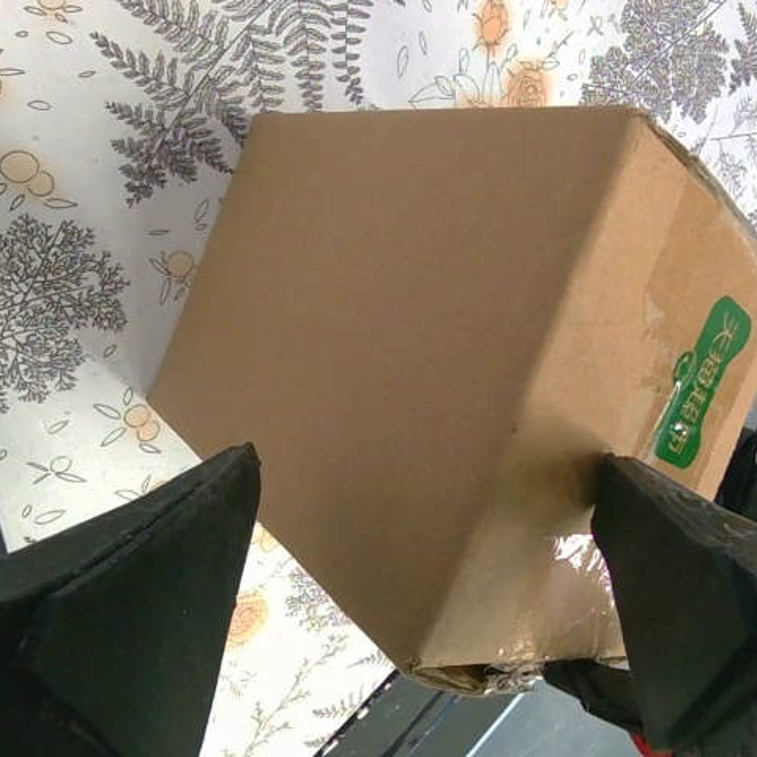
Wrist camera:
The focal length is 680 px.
proximity winner the box vs the green label ... The box
true width of the box ... 11.1 centimetres
the green label near (701, 366) → the box near (491, 298) length ... 6.0 centimetres
